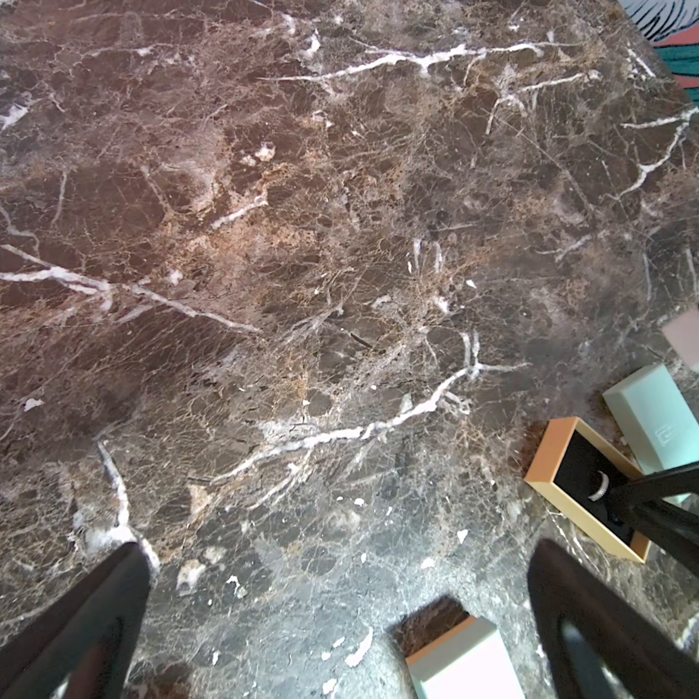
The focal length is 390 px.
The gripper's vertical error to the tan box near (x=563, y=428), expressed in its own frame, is 8 centimeters down.
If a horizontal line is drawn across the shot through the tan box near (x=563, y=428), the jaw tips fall below it.
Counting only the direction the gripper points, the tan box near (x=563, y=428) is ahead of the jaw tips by 15 centimeters.
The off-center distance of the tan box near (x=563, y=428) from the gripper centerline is 15 centimeters to the right.
